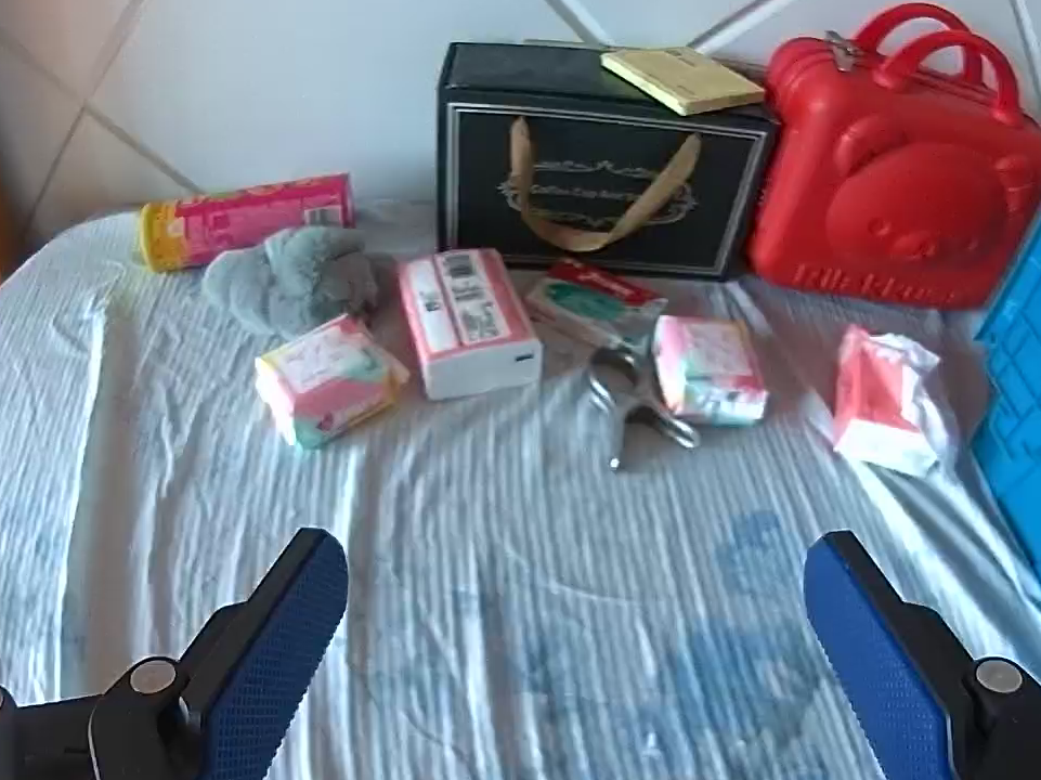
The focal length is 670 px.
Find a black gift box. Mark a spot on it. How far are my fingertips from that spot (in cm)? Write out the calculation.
Where the fingertips would meet: at (578, 529), depth ≈ 13.1 cm
Black gift box: at (599, 139), depth ≈ 52.0 cm
Ahead = object depth − fingertip depth = 52.0 − 13.1 = 38.9 cm
Right of the fingertips ≈ 1.7 cm
Down from the fingertips ≈ -20.8 cm
Total distance = √(ahead² + right² + down²) = √(38.9² + 1.7² + (-20.8)²) = 44.1 cm
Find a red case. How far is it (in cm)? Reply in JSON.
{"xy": [906, 182], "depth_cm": 51.2}
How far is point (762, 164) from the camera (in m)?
0.546
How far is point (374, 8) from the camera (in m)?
0.536
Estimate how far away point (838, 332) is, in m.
0.619
